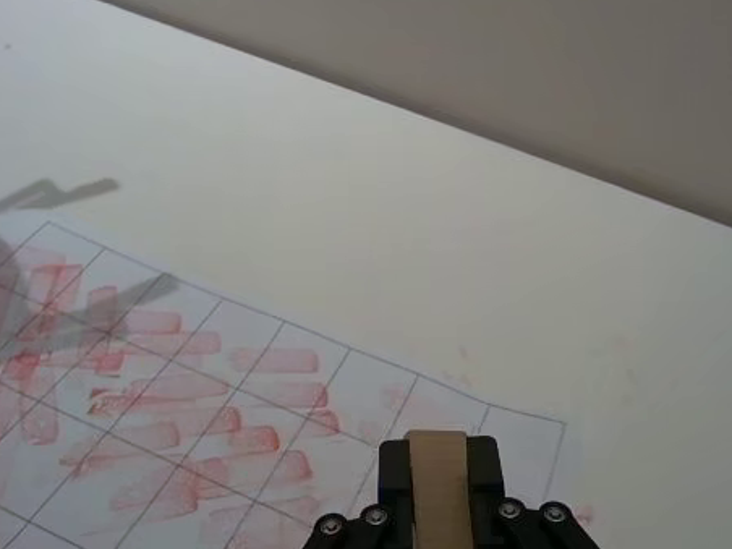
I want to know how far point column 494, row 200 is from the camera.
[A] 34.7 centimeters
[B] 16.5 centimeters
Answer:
[A]
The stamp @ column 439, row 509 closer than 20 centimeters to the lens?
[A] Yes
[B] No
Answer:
[A]
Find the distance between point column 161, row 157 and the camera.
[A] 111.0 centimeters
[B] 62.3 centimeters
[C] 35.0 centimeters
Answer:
[C]
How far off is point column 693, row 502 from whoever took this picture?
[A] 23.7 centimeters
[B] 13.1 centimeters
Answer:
[A]
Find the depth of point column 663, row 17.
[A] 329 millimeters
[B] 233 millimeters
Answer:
[A]
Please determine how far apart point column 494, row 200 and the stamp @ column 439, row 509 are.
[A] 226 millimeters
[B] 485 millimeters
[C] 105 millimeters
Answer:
[A]
